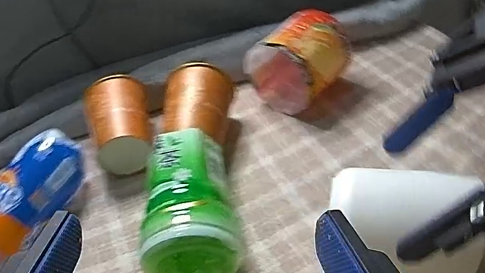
Q: If you tore the picture into two strips with a vertical tear separating the grey cushion roll from the orange-print cup at (302,61), which strip would the orange-print cup at (302,61) be on, the left or right strip?
A: Right
Q: If someone denied that the blue-orange cup at (27,192) is farther from the camera than the white cup at (397,204), would they be wrong or right?
A: Wrong
Q: Suppose the grey cushion roll is to be moved into the white cup at (397,204)'s column of the photo. Is the needed shift toward the right?
A: Yes
Q: Wiping the photo from its right edge toward its left edge, which gets reached sooner, the blue-orange cup at (27,192) or the green cup at (191,204)?
A: The green cup
Q: If x-coordinates increased from the right edge toward the left edge, would the green cup at (191,204) have a lower x-coordinate than the white cup at (397,204)?
A: No
